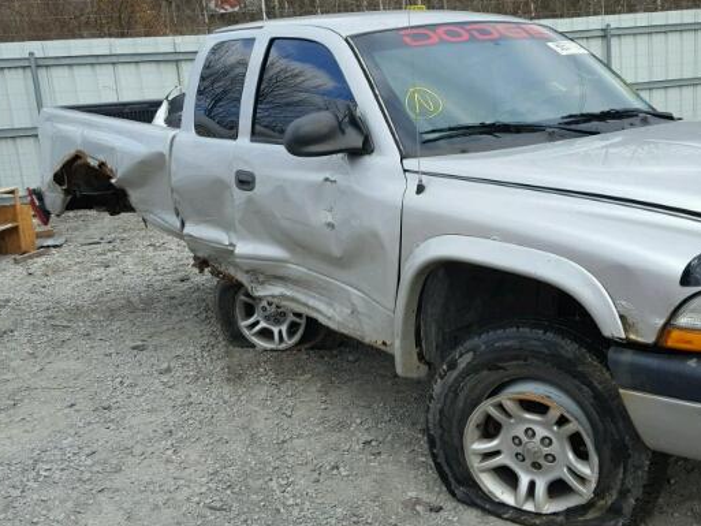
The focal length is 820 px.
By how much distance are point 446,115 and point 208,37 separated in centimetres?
199

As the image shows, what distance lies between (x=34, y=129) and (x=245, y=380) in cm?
822

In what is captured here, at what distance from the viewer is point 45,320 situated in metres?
6.34

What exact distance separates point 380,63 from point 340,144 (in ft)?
1.76

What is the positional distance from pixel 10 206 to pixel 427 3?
42.8ft

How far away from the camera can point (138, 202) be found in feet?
17.3

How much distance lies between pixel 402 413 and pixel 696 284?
2.12m

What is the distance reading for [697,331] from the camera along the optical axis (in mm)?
2357

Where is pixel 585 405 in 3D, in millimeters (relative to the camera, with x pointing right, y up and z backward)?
(788, -477, -2704)

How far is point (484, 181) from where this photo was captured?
301 centimetres

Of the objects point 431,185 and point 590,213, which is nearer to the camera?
point 590,213

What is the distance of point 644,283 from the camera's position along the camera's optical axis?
239 cm

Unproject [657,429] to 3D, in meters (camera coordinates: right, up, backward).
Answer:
(0.96, -0.52, -2.50)

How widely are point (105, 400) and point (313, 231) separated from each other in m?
1.77

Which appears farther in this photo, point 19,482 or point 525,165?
point 19,482

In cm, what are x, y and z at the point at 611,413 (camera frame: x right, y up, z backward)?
(86, -50, -267)

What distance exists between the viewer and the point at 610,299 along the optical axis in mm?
2478

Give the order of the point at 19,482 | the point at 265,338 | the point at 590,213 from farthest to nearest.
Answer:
the point at 265,338
the point at 19,482
the point at 590,213

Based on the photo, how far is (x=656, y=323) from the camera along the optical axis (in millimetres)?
2397

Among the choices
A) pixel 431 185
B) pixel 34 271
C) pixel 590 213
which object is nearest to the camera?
pixel 590 213

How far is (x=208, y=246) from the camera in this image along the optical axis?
468cm

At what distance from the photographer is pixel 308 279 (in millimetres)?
3981
